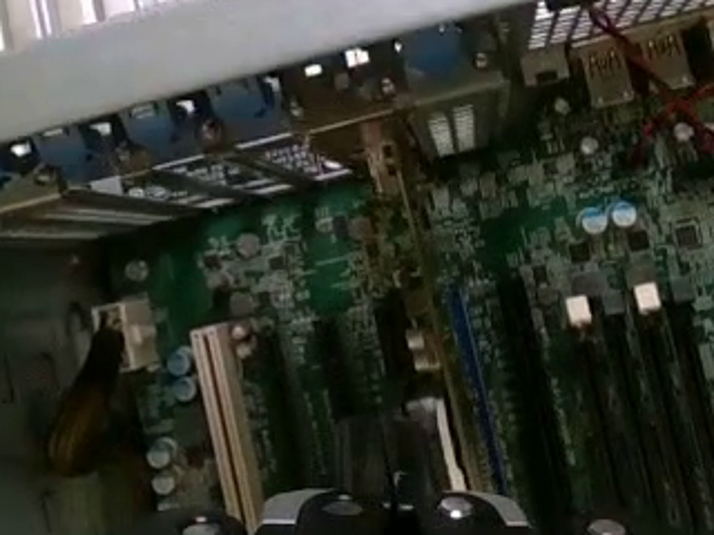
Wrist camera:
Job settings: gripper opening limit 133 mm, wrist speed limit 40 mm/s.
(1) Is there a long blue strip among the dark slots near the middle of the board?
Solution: Yes, a long blue strip runs among the dark slots there.
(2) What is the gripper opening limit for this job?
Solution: The gripper opening limit is 133 mm.
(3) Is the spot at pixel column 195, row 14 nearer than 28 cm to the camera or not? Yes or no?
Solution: yes
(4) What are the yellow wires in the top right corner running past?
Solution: The wires in the top right corner are red, not yellow, and they run past metal ports at the edge of the board.
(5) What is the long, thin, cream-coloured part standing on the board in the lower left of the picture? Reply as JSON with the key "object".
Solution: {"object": "expansion slot"}
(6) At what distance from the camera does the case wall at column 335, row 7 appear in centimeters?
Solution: around 14.6 cm
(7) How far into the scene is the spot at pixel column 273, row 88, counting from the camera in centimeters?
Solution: around 18.7 cm
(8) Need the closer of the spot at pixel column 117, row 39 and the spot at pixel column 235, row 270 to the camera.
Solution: the spot at pixel column 117, row 39
